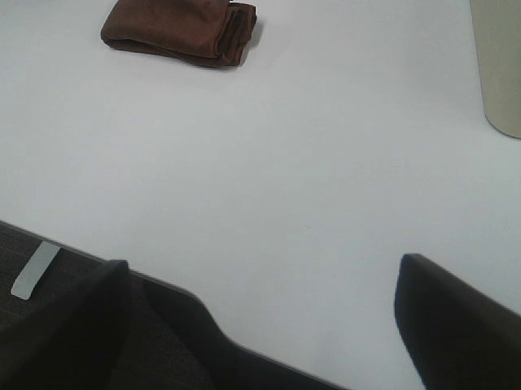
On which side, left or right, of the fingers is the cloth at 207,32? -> Hmm, left.
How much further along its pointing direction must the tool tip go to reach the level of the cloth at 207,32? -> The cloth at 207,32: 40.5 cm.
